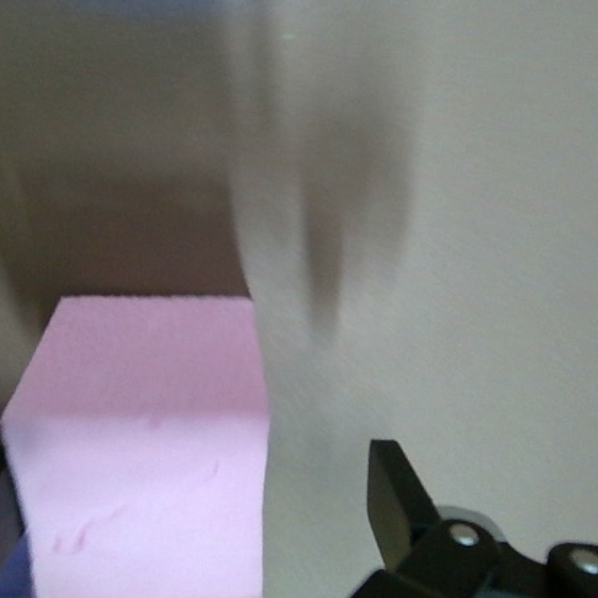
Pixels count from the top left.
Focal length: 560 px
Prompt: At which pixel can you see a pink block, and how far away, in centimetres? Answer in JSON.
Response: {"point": [142, 462], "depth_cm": 12.6}

